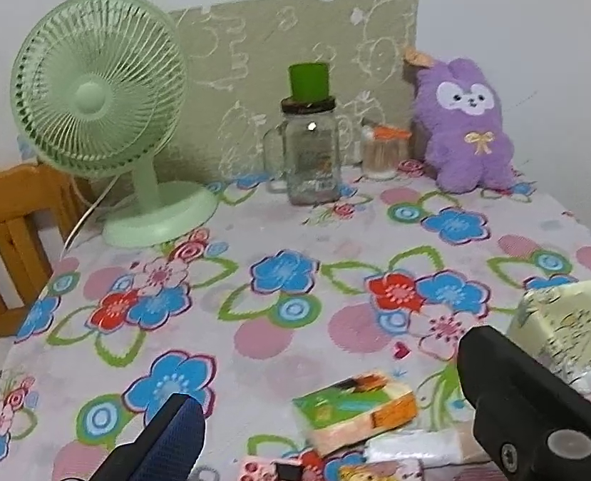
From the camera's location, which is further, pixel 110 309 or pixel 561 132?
pixel 561 132

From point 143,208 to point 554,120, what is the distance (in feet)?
2.334

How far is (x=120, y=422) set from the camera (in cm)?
31.0

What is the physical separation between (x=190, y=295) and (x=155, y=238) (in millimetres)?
143

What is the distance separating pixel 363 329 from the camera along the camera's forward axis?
1.220 ft

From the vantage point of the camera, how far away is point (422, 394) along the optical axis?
0.989ft

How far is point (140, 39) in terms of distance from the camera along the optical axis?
40.3 cm

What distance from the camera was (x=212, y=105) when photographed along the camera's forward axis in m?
0.655

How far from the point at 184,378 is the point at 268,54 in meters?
0.481

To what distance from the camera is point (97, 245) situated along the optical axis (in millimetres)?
574

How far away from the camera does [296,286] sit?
0.438m

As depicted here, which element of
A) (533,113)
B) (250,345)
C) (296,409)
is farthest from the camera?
(533,113)

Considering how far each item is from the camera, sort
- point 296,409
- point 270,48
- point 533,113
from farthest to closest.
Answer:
point 533,113 → point 270,48 → point 296,409

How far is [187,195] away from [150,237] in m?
0.098

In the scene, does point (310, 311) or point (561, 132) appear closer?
point (310, 311)

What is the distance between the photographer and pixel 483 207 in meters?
0.540

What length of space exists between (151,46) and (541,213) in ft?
1.692

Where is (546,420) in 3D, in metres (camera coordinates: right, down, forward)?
(0.043, 0.032, 0.063)

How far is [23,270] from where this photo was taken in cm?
72.3

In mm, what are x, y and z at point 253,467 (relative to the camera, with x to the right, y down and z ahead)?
(-32, 146, 260)

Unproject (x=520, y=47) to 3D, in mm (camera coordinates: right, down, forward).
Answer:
(363, -338, 622)

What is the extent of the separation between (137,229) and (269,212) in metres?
0.178

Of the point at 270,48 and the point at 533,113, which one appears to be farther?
the point at 533,113
